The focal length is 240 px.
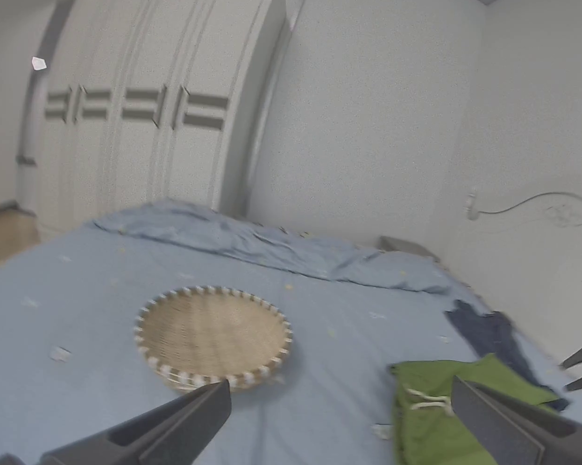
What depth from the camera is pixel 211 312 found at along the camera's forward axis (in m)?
0.529

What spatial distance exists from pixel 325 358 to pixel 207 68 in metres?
1.506

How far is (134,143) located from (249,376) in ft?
4.978

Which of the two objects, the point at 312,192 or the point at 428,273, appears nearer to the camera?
the point at 428,273

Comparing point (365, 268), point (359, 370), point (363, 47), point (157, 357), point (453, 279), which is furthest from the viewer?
point (363, 47)

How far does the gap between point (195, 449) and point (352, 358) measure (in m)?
0.507

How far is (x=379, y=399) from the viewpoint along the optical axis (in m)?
0.376

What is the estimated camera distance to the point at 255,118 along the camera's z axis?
174.3 centimetres

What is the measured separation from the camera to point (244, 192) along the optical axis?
6.191ft

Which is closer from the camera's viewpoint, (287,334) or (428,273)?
(287,334)

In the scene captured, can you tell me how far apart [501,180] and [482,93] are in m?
0.885

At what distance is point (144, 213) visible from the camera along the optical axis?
1.044m

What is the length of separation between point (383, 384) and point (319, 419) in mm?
173

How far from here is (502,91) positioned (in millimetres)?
1145

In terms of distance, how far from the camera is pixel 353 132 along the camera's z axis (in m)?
1.774

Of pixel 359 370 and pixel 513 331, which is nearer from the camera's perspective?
pixel 359 370

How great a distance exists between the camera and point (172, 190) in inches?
55.27

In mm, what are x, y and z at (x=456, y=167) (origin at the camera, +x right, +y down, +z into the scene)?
(1255, -549, 1600)

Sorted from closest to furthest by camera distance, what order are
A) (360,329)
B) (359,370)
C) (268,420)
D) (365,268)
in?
(268,420) → (359,370) → (360,329) → (365,268)

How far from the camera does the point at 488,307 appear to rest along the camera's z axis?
892mm

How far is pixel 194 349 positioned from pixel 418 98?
2.163 meters

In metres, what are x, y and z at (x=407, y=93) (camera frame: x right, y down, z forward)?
(0.869, -1.144, 1.667)

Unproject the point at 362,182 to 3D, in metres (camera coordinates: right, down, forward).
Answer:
(0.550, -0.406, 1.857)
